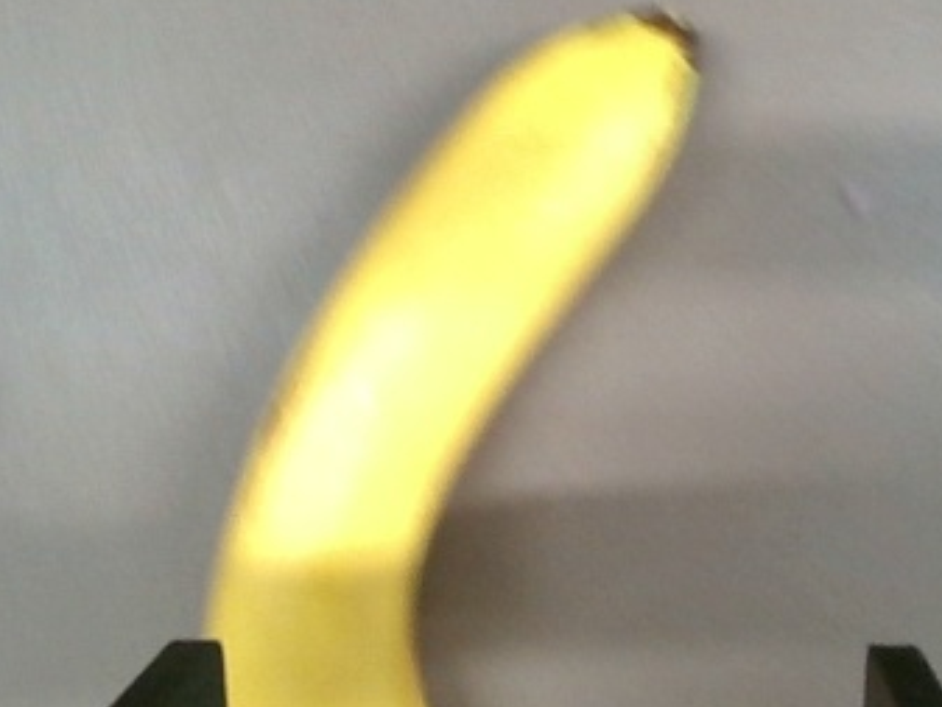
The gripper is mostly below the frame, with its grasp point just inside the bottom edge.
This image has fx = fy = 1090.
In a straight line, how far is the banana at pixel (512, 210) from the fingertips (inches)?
3.3
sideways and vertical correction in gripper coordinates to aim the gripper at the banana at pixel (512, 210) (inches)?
left: 0.3; up: 2.9
